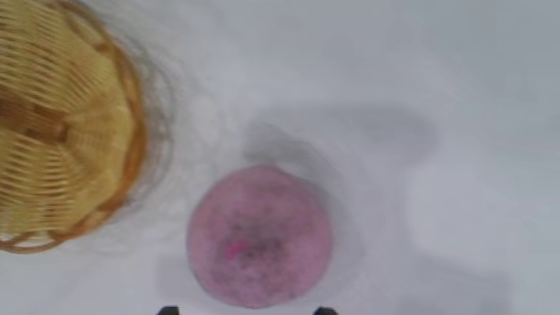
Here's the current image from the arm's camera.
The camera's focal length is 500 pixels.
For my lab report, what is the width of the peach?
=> approximately 61 millimetres
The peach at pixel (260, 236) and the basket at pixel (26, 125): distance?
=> approximately 133 millimetres
